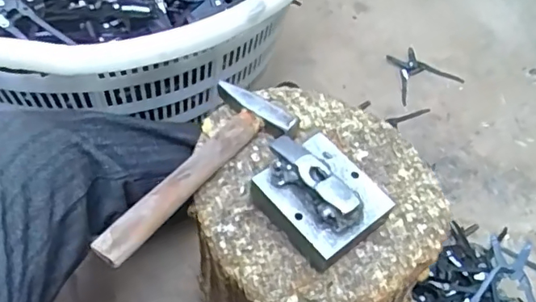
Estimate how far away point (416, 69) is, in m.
1.039
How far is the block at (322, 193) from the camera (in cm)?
44.8
